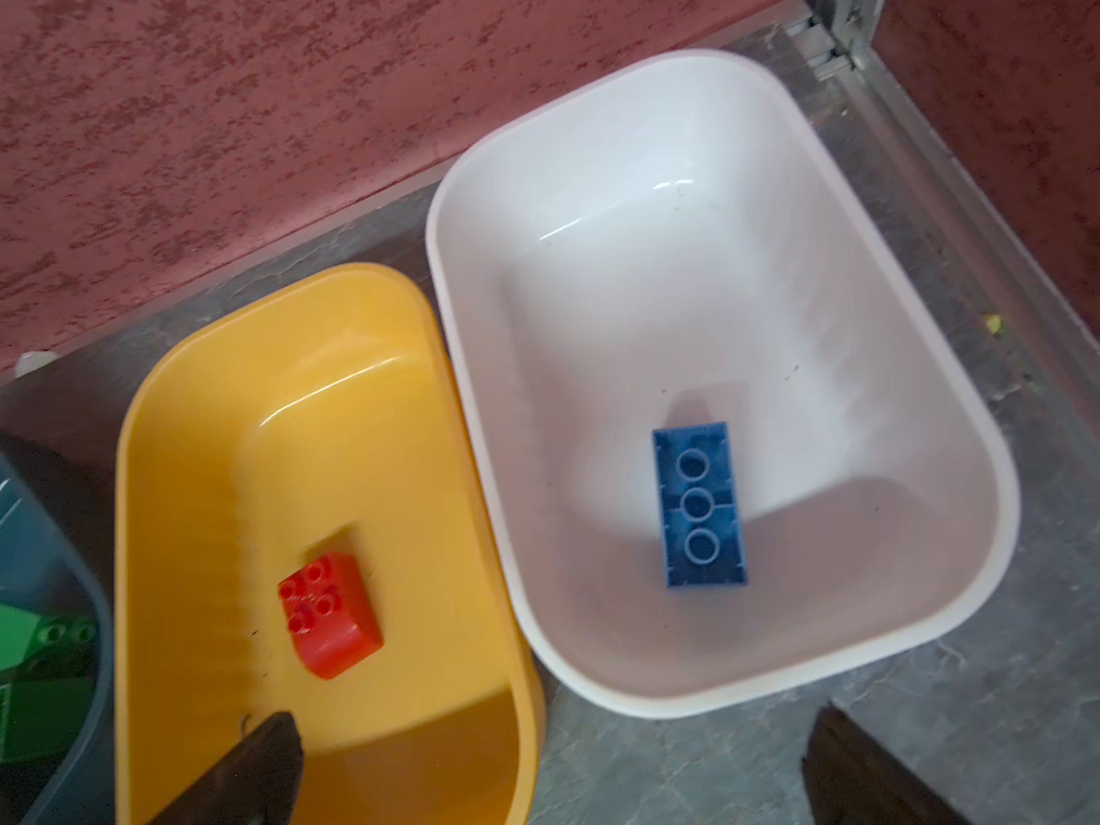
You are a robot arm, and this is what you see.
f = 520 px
**Question:** Turning the picture 90 degrees clockwise into portrait, which half would hold the orange-yellow tub at (x=294, y=435), the bottom or top?
**Answer:** top

**Question:** To crop this photo so the small blue brick at (x=695, y=473) is cut out but the green brick at (x=17, y=721) stays in, which side should be trimmed: right or left?
**Answer:** right

**Question:** If the picture were rotated 90 degrees to the left, would the green brick at (x=17, y=721) sit above or below the small blue brick at (x=695, y=473)?
**Answer:** below

**Question:** Moving your eyes downward from the top of the picture, which do you hit first: the green brick at (x=17, y=721) or the small blue brick at (x=695, y=473)?
**Answer:** the small blue brick

